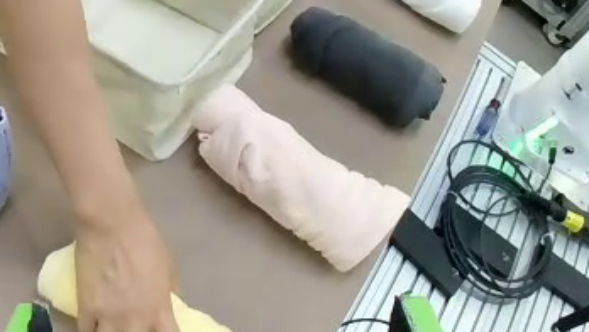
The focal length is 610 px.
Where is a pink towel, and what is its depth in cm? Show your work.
Location: (327, 202)
Opposite edges: (194, 121), (383, 239)
Size in pixels = √((383 - 194)² + (239 - 121)²) = 223 px
Real size ≈ 23.9 cm
Distance from the camera = focal length · real size / size in pixels = 610 · 23.9 / 223 = 65.4 cm
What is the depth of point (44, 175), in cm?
64.5
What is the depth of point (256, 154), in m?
0.617
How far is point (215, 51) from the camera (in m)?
0.604
